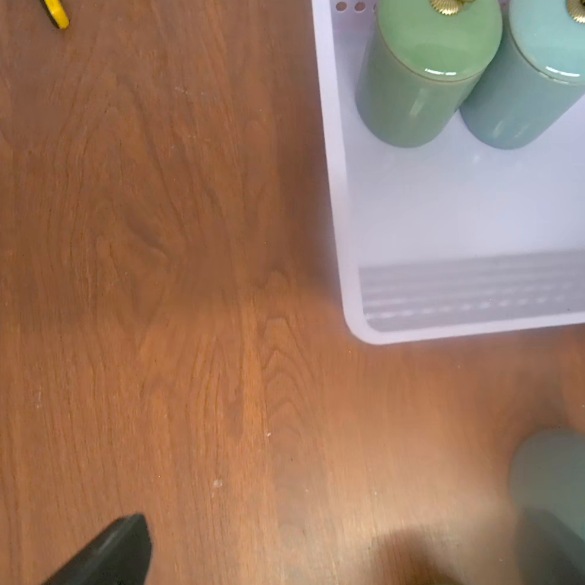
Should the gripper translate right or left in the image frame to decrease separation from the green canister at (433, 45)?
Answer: Right
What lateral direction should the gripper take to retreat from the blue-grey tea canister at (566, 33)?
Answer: Left
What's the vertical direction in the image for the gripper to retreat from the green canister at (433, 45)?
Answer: Down
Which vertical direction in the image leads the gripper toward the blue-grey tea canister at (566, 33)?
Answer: Up
